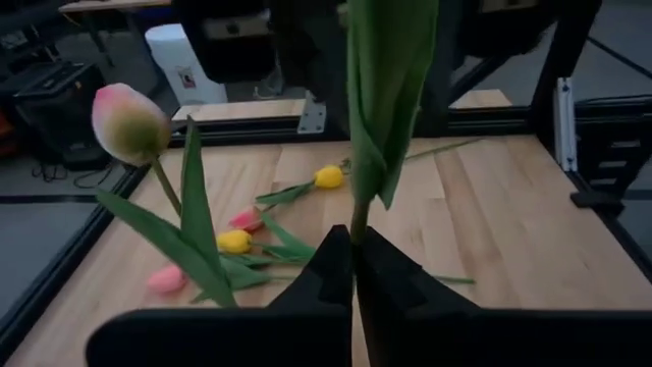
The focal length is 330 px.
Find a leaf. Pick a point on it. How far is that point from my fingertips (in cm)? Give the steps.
Where the fingertips would meet: at (358, 244), depth ≈ 11.0 cm
Leaf: at (155, 228), depth ≈ 17.4 cm
Forward = object depth − fingertip depth = 17.4 − 11.0 = 6.4 cm
Right of the fingertips ≈ -10.2 cm
Down from the fingertips ≈ 0.3 cm
Straight-line distance = √(forward² + right² + down²) = √(6.4² + (-10.2)² + 0.3²) = 12.0 cm
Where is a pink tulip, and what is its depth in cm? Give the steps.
Pixel: (132, 127)
Edge pixels: (96, 93), (157, 154)
Apparent size = √((157 − 96)² + (154 − 93)²) = 86 px
Physical size ≈ 4.3 cm
Distance = focal length × physical size / apparent size = 330 × 4.3 / 86 = 16.5 cm
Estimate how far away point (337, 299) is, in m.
0.06
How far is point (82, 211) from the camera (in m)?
1.85
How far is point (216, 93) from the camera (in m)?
2.51
